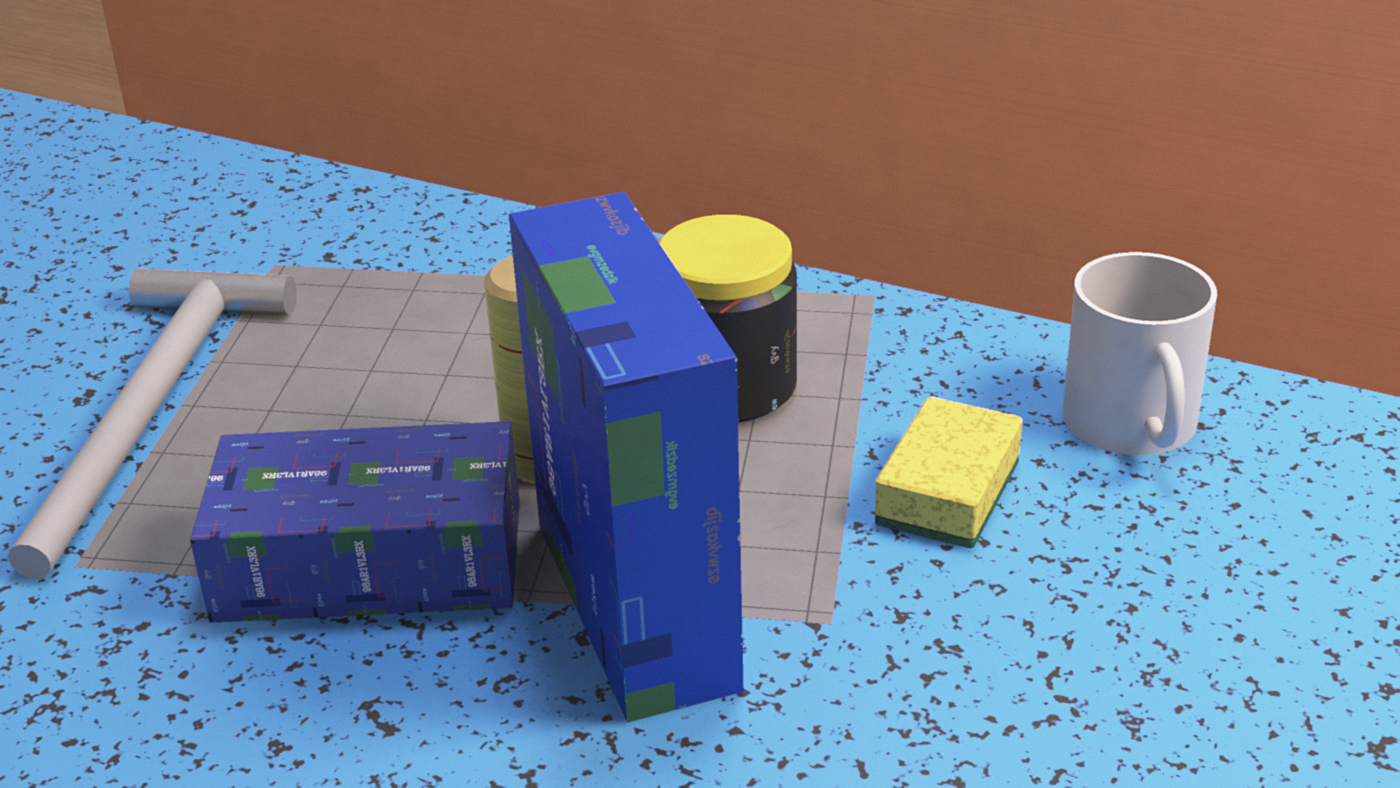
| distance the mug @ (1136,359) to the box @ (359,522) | 45.2 centimeters |
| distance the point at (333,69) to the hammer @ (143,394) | 71.0 centimeters |
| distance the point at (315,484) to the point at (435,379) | 20.2 centimeters |
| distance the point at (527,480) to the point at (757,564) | 15.4 centimeters |
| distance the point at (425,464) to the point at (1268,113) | 72.9 centimeters |
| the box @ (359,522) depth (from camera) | 98.2 centimeters |
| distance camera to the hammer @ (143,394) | 115.4 centimeters |
